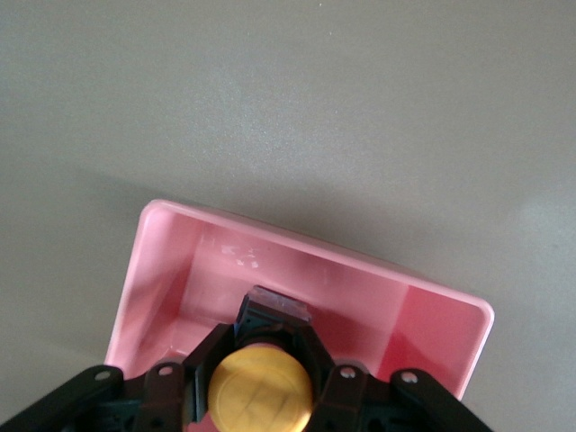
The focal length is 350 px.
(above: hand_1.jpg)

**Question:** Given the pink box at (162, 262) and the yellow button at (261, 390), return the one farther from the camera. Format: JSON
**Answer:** {"answer": "pink box"}

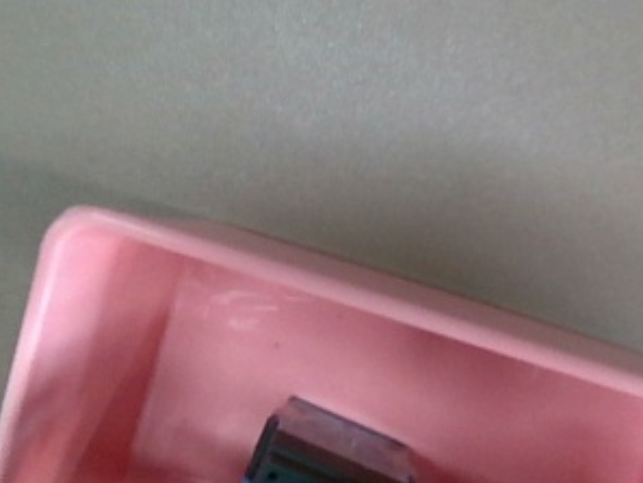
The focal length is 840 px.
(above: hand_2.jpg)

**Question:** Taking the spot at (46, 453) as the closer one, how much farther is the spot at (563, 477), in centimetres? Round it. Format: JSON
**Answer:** {"answer_cm": 5}

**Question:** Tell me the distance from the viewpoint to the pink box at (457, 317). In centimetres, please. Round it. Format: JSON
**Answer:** {"answer_cm": 15}

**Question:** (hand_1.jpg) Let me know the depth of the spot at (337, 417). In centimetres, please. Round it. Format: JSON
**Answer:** {"answer_cm": 9}

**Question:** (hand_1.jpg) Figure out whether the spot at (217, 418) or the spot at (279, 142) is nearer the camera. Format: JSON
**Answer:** {"answer": "spot at (217, 418)"}

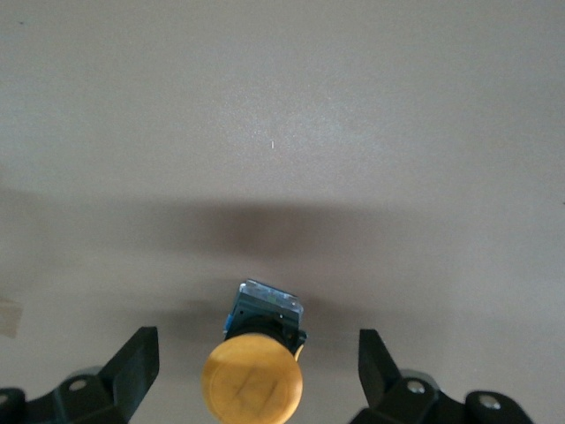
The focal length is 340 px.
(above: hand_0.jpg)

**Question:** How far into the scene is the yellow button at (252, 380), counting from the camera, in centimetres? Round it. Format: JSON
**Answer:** {"answer_cm": 13}

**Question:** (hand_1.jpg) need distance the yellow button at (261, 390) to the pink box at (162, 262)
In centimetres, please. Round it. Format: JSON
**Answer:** {"answer_cm": 7}

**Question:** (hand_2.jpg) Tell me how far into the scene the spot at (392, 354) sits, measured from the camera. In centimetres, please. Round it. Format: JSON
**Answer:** {"answer_cm": 21}

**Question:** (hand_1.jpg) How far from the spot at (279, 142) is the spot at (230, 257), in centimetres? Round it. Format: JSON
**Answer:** {"answer_cm": 7}

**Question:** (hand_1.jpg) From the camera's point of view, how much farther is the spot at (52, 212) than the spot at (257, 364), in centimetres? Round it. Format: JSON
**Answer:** {"answer_cm": 8}

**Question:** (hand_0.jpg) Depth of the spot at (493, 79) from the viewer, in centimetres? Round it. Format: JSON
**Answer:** {"answer_cm": 19}

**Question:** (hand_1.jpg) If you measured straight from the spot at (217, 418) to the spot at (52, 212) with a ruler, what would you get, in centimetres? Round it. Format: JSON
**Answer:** {"answer_cm": 16}

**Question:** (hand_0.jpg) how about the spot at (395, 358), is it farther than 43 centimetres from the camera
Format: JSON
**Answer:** {"answer": false}

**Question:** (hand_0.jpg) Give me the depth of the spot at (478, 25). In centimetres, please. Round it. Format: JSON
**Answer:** {"answer_cm": 19}

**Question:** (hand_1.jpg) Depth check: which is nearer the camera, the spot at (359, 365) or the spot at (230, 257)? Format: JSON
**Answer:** {"answer": "spot at (359, 365)"}

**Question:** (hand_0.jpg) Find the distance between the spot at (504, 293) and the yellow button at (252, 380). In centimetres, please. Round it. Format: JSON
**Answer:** {"answer_cm": 16}

